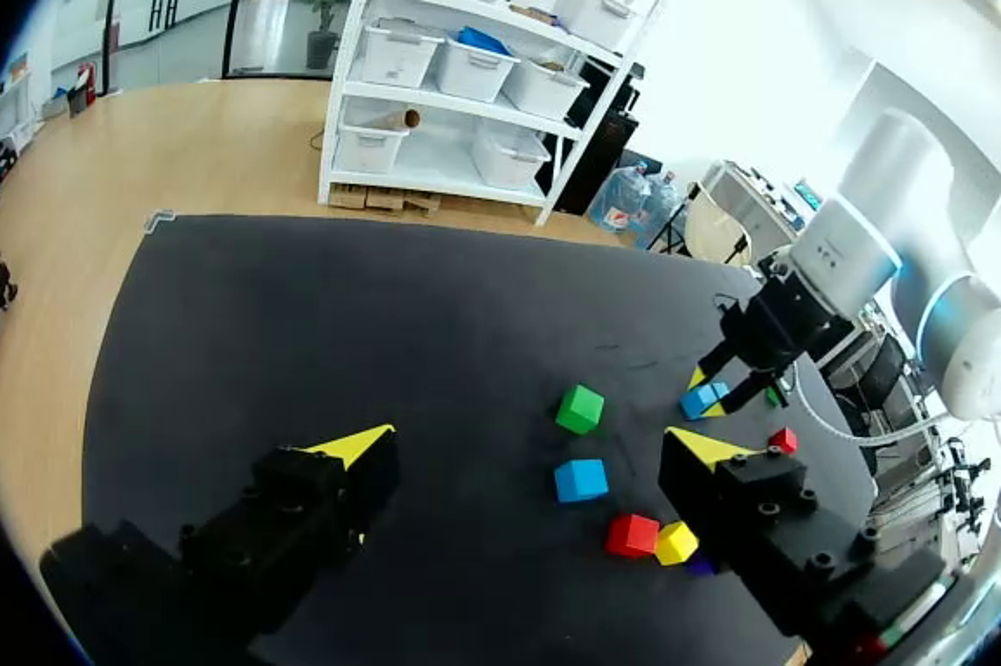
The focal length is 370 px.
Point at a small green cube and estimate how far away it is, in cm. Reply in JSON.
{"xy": [583, 404], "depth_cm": 30.9}
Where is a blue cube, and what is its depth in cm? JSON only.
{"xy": [578, 481], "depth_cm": 25.5}
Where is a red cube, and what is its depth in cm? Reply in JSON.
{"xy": [634, 535], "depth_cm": 23.7}
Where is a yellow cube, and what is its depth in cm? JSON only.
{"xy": [675, 547], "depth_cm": 23.8}
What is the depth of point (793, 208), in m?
2.228
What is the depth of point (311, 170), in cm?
148.4
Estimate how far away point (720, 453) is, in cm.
8.4
